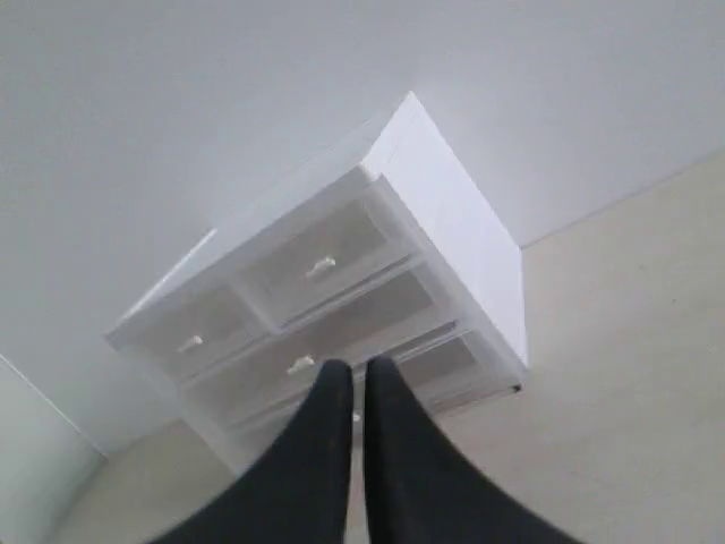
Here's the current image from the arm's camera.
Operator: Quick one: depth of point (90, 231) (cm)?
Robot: 87.4 cm.
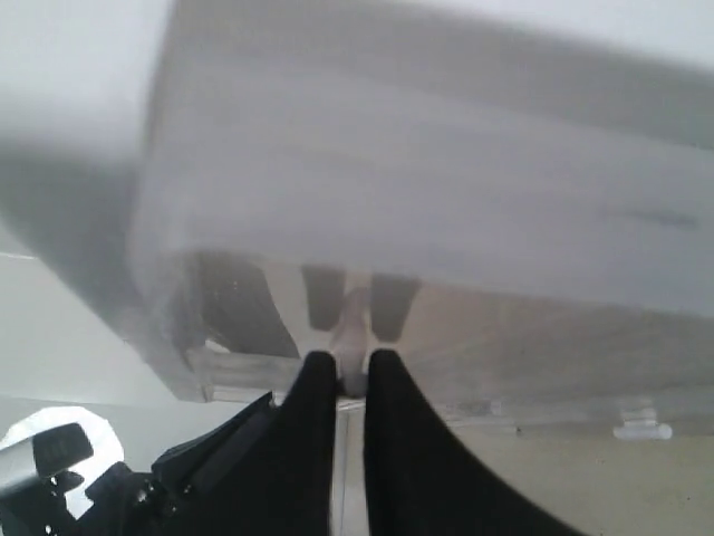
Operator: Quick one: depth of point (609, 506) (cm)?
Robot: 30.3 cm.
